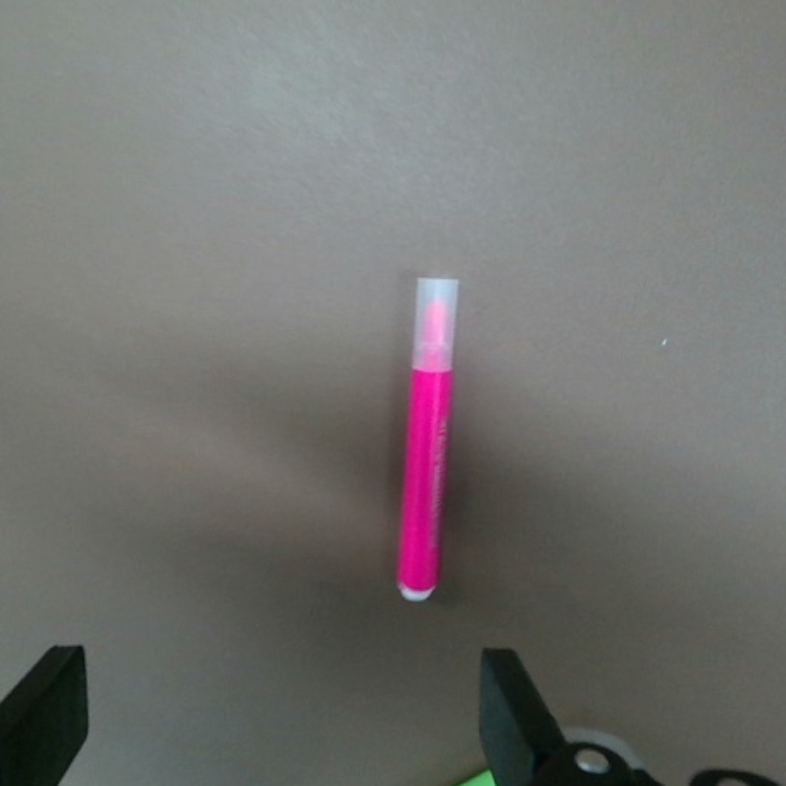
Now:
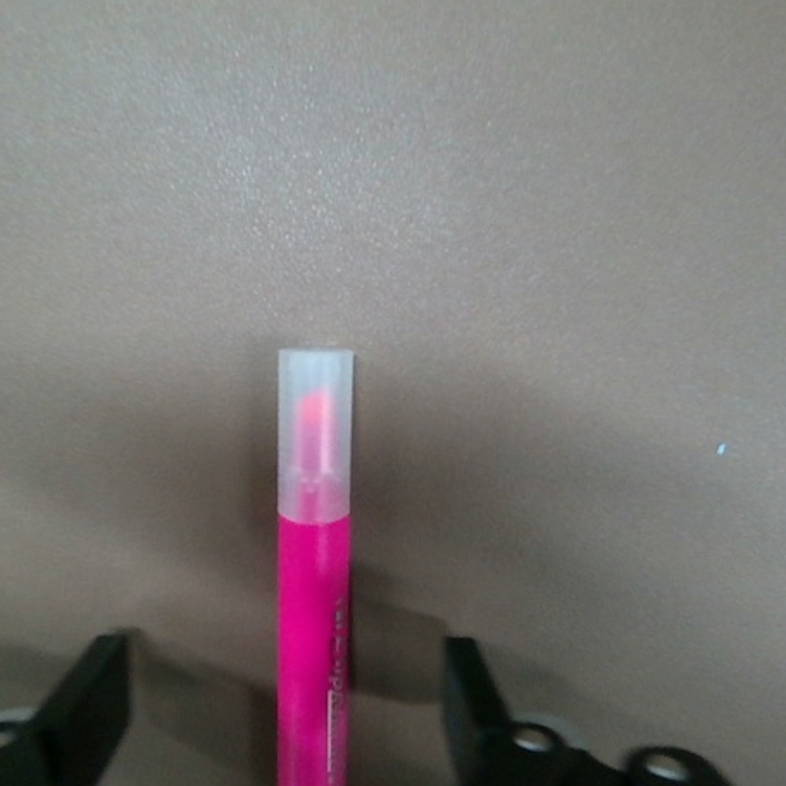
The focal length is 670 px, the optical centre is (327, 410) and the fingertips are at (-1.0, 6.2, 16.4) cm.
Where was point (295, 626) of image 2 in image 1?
[418, 430]
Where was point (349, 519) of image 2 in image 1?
[453, 374]
